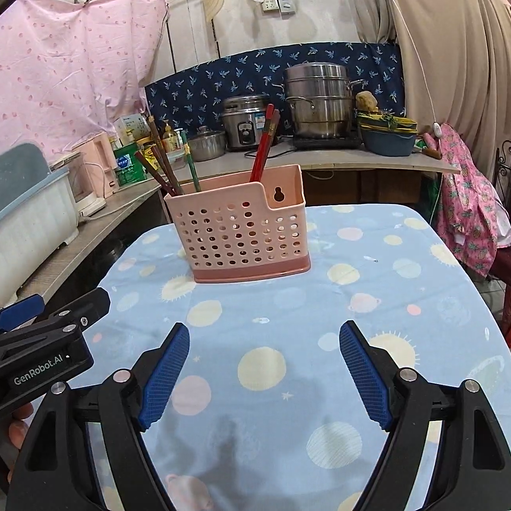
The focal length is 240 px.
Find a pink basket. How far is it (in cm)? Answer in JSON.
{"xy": [239, 231], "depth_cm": 32.1}
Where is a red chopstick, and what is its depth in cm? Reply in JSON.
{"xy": [255, 173], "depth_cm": 31.1}
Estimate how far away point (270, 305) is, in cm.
31.6
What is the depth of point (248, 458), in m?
0.17
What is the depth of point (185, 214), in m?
0.31
